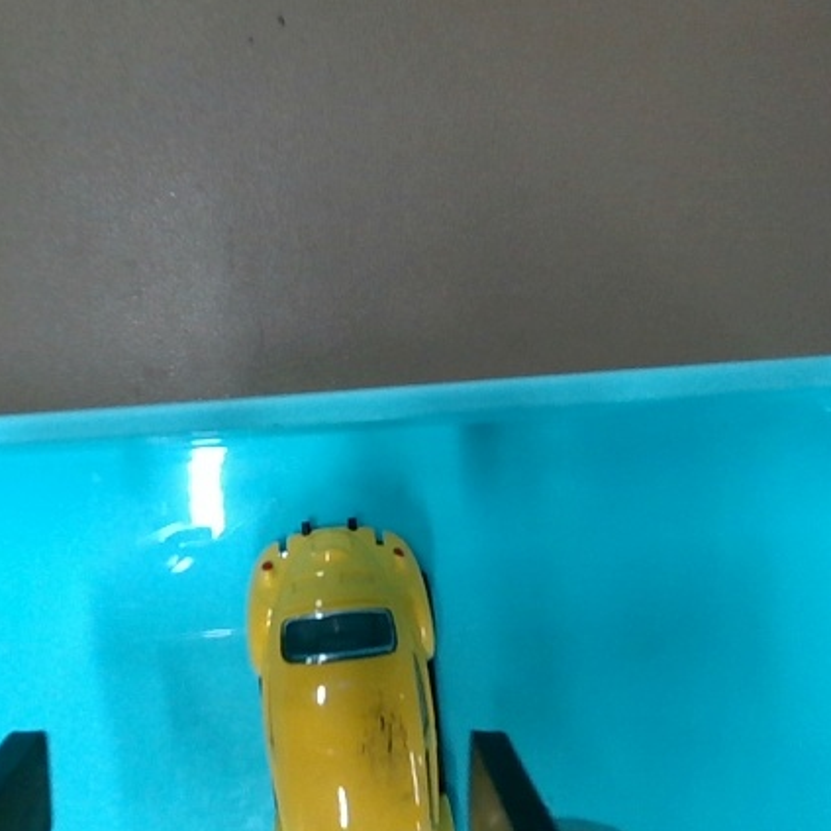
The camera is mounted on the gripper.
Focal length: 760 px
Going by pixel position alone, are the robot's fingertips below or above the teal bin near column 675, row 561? below
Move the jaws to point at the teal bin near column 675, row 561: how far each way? 0.104m to the right, 0.034m up
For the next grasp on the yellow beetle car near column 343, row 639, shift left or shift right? right
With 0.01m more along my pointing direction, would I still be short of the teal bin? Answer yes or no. yes
